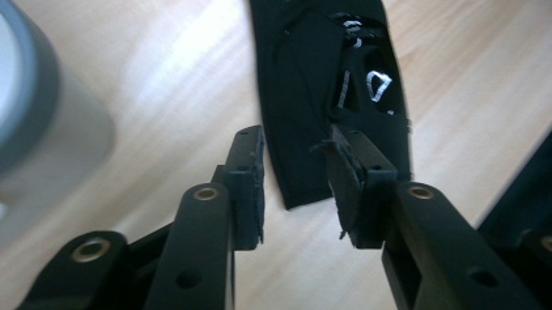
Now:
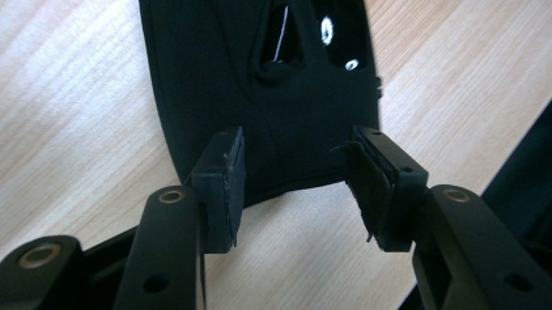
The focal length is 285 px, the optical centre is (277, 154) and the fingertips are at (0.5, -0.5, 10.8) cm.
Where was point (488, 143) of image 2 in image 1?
[493, 169]
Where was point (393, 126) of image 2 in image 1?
[420, 153]
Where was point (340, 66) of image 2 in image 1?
[383, 111]
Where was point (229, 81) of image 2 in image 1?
[311, 122]
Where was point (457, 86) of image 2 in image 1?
[467, 127]
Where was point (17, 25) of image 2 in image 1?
[180, 82]
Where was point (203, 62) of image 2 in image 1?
[295, 109]
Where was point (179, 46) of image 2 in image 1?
[281, 99]
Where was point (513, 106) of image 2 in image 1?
[511, 143]
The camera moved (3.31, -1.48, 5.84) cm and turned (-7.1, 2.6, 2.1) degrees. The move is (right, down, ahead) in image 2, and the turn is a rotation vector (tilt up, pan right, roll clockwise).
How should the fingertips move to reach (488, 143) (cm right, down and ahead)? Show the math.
Same point in image 1: (493, 169)
Lens distortion: small
Without the rotation = (493, 169) rotated by (7.1, -2.6, -2.1) degrees = (474, 126)
Shift in y = 126 - 143 = -17 px
Pixels from centre = 126 - 154 = -28 px
Depth = (focal length · move down - pixels from centre · move ahead) / shift = (285 · (-1.48) - (-28) · 5.84) / (-17) = (-421.8 - (-163.52)) / (-17) = -258.28 / (-17) = 15.2 cm
Right of the camera = (x - centre x) · depth / focal length = (488 - 277) · 15.2 / 285 = 11.3 cm
Down from the camera = (y - centre y) · depth / focal length = (143 - 154) · 15.2 / 285 = -0.6 cm
From the fingertips = (right, down, depth) - fingertips = (11.3, -0.6, 15.2) - (0.5, -0.5, 10.8) = (10.8, -0.1, 4.4) cm
Is that point where the fingertips would close? no
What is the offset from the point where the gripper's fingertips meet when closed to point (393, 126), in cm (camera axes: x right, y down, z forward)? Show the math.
Same point in image 1: (420, 153)
Lens distortion: small, but the parallax is too slight for a reliable depth
Estimated depth ≈ 14.9 cm
Right of the camera = (x - centre x) · depth / focal length = (393 - 277) · 14.9 / 285 = 6.1 cm
Down from the camera = (y - centre y) · depth / focal length = (126 - 154) · 14.9 / 285 = -1.5 cm
From the fingertips = (right, down, depth) - fingertips = (6.1, -1.5, 14.9) - (0.5, -0.5, 10.8) = (5.6, -1.0, 4.1) cm
Is that point where the fingertips would close? no
